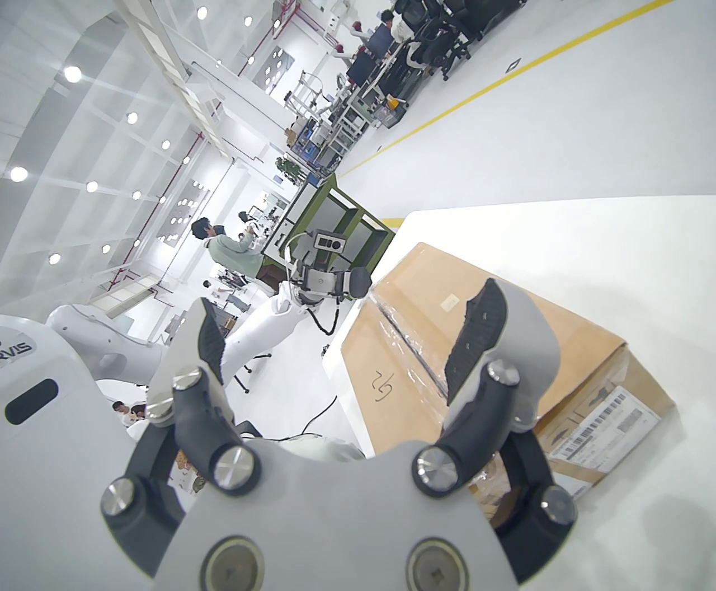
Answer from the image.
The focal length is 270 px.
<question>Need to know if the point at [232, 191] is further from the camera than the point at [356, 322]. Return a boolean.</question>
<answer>true</answer>
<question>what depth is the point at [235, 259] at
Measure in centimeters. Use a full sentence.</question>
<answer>The z-distance from the camera to the point at [235, 259] is 277 centimeters.</answer>
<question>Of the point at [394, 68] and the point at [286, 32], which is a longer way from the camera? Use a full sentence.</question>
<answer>Measured from the camera, the farther of the point at [394, 68] and the point at [286, 32] is the point at [286, 32].</answer>
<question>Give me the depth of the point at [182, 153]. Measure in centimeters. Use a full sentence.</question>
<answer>The camera is separated from the point at [182, 153] by 565 centimeters.</answer>
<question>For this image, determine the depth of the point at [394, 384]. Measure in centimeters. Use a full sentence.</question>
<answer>Looking through the camera, the point at [394, 384] is about 33 centimeters away.</answer>
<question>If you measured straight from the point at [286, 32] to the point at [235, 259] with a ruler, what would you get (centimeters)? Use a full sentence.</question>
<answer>From the point at [286, 32] to the point at [235, 259] it is 574 centimeters.</answer>
